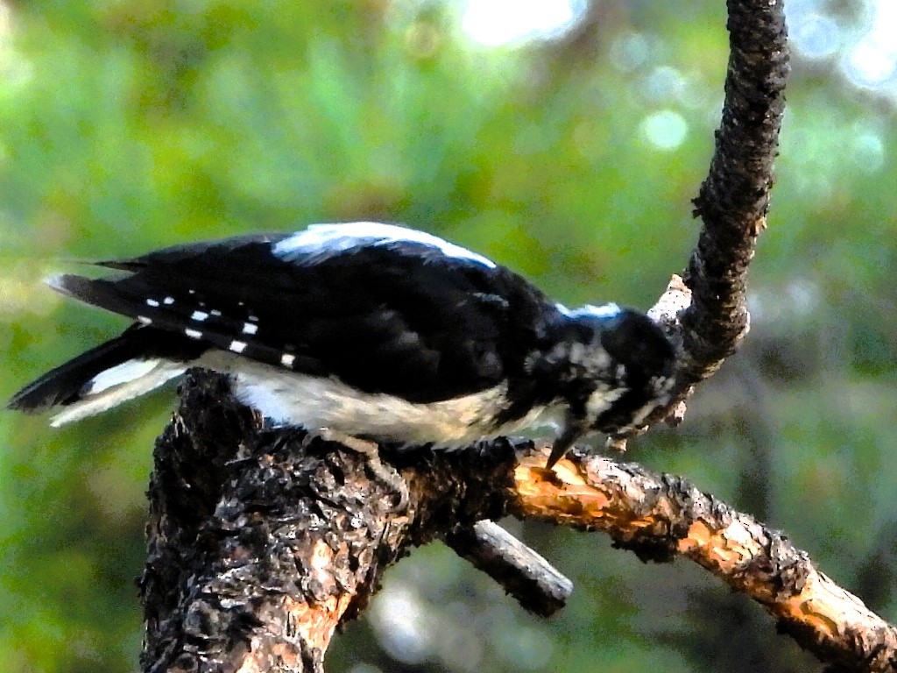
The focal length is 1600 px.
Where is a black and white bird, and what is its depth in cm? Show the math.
Position in the image: (363, 339)
Edge pixels: (49, 281), (673, 362)
Size in pixels = sqrt((673 - 49)^2 + (362 - 281)^2) = 629 px
Physical size ≈ 17.0 cm
Depth = focal length * physical size / size in pixels = 1600 * 17.0 / 629 = 43.2 cm
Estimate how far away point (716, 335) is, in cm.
45.2
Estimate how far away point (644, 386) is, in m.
0.444
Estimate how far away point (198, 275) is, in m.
0.427
